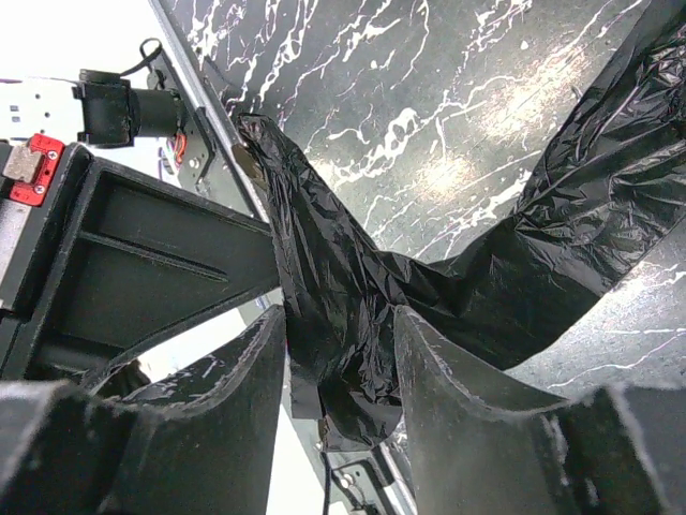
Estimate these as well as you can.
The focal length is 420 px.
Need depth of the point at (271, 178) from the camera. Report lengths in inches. ~5.7 in
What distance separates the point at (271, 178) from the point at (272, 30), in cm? ~35.6 cm
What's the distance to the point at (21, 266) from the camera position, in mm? ~112 mm
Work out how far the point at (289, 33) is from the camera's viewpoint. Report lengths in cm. ~41.4 cm
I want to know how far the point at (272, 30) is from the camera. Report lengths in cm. ~42.9 cm
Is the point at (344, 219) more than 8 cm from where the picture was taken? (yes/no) yes
